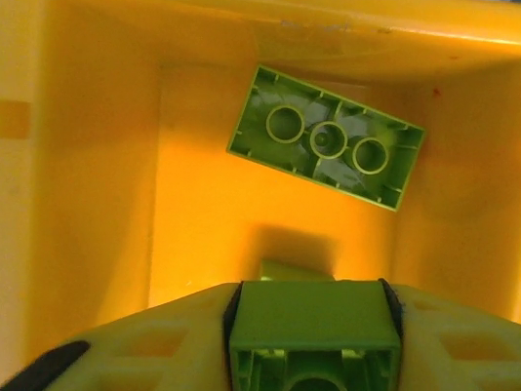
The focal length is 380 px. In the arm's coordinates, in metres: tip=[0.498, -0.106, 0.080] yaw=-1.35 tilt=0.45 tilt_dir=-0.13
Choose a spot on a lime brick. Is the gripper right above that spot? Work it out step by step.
Lime brick: at (312, 314)
Going straight down, the gripper lands at: (313, 303)
Gap right in the picture ~ -0.003 m
Gap up in the picture ~ 0.005 m, after correcting for the viewing angle (in raw pixels, the point is below the landing spot)
Picture right, in the arm's axes = (cos(yaw), sin(yaw)) = (cos(-1.35), sin(-1.35)) = (0.219, -0.976)
Picture up, in the arm's axes = (-sin(yaw), cos(yaw)) = (0.976, 0.219)
Move = gap right * picture right + gap up * picture up = -0.003 * (0.219, -0.976) + 0.005 * (0.976, 0.219) = (0.004, 0.004) m
New position = tip + move = (0.498, -0.106) + (0.004, 0.004) = (0.502, -0.102) m
Distance to move = sqrt(0.004**2 + 0.004**2) = 0.006 m
Lined up (within 0.02 m)? 0.006 < 0.02, so yes
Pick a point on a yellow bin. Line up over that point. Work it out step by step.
Yellow bin: at (94, 175)
Going straight down, the gripper lands at: (313, 303)
Gap right in the picture ~ -0.052 m
Gap up in the picture ~ 0.031 m
Picture right, in the arm's axes = (cos(yaw), sin(yaw)) = (cos(-1.35), sin(-1.35)) = (0.219, -0.976)
Picture up, in the arm's axes = (-sin(yaw), cos(yaw)) = (0.976, 0.219)
Move = gap right * picture right + gap up * picture up = -0.052 * (0.219, -0.976) + 0.031 * (0.976, 0.219) = (0.019, 0.058) m
New position = tip + move = (0.498, -0.106) + (0.019, 0.058) = (0.517, -0.048) m
Distance to move = sqrt(0.019**2 + 0.058**2) = 0.061 m
Already lined up (within 0.02 m)? 0.061 >= 0.02, so no
